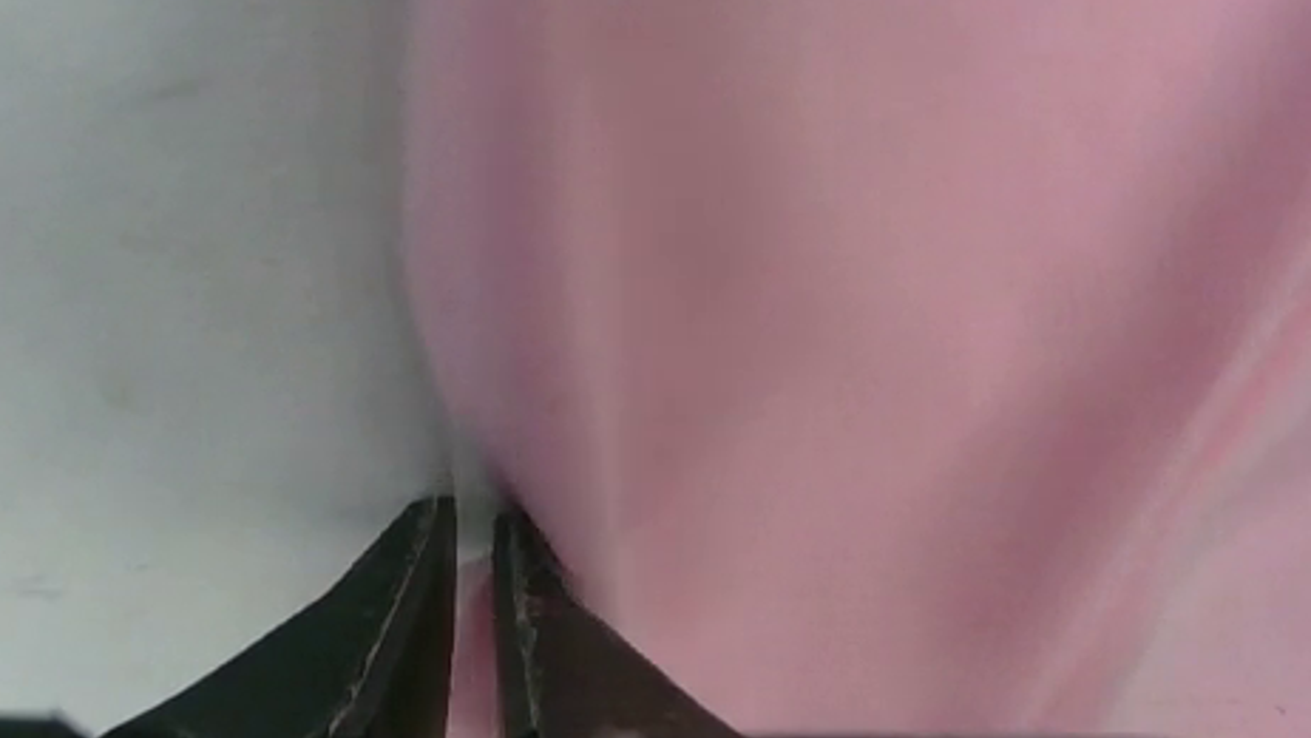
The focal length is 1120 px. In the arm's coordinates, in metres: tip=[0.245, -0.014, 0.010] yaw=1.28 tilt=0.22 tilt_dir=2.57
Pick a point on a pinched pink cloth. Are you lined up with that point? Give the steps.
Pinched pink cloth: at (917, 171)
Going straight down, the gripper lands at: (472, 522)
Gap right in the image ≈ 0.051 m
Gap up in the image ≈ 0.050 m
Image right, in the arm's axes = (cos(yaw), sin(yaw)) = (cos(1.28), sin(1.28)) = (0.287, 0.958)
Image up, in the arm's axes = (-sin(yaw), cos(yaw)) = (-0.958, 0.287)
Move = gap right × image right + gap up × image up = 0.051 × (0.287, 0.958) + 0.050 × (-0.958, 0.287) = (-0.033, 0.063) m
New position = tip + move = (0.245, -0.014) + (-0.033, 0.063) = (0.212, 0.049) m
Length of the move = √((-0.033)² + 0.063²) = 0.071 m
Lined up (within 0.02 m)? 0.071 ≥ 0.02, so no
